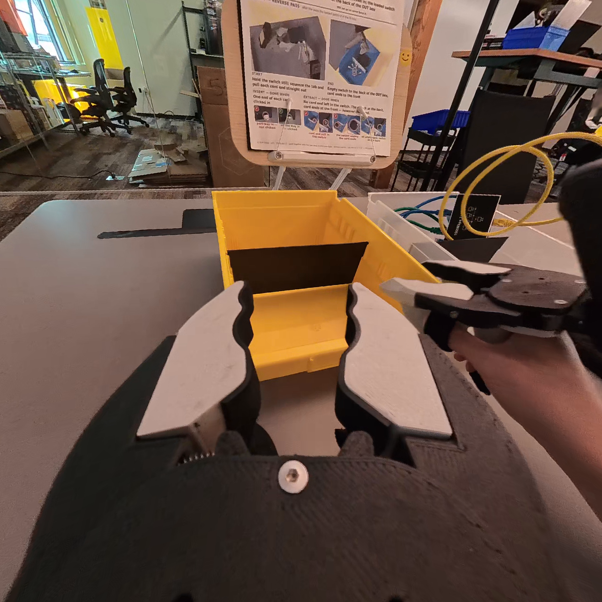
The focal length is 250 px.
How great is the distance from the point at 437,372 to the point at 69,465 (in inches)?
3.78

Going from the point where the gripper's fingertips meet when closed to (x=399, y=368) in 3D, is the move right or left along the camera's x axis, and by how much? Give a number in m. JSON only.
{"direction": "right", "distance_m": 0.031}

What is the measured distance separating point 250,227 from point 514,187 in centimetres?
125.5

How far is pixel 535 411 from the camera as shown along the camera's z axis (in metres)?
0.176

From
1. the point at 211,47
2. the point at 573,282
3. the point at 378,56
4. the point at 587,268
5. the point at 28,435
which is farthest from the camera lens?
the point at 211,47

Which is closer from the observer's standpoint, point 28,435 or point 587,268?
point 587,268

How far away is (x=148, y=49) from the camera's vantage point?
4.814 metres

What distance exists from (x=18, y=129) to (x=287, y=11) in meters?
4.213

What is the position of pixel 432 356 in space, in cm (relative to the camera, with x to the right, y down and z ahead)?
(4.3, 1.8, 8.2)

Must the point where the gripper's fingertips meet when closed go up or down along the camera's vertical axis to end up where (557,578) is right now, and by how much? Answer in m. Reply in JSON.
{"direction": "down", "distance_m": 0.055}

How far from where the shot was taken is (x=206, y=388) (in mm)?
72

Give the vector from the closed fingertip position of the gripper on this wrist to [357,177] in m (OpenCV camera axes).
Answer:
(0.777, -1.697, 3.340)

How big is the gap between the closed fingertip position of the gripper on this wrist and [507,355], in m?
0.173

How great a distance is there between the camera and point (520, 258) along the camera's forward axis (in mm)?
421

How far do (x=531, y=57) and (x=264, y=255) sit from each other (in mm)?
2683

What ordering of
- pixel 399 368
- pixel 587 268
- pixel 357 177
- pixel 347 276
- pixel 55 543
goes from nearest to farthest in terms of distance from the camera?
pixel 55 543 → pixel 399 368 → pixel 587 268 → pixel 347 276 → pixel 357 177

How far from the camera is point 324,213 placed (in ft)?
1.482

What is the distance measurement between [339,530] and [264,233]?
1.427 feet

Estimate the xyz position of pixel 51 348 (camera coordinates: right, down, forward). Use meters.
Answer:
(-0.272, 0.052, 0.276)

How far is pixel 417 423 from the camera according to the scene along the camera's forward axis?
63 mm

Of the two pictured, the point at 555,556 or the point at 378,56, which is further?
the point at 378,56

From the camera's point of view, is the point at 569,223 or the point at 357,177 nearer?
the point at 569,223

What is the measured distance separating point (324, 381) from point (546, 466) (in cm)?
21.6

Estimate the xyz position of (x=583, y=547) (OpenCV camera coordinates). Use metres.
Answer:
(0.215, 0.188, 0.193)

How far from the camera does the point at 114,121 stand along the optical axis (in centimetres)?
461.1

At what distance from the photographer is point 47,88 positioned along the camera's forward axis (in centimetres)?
371.5

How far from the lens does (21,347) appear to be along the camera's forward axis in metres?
0.272
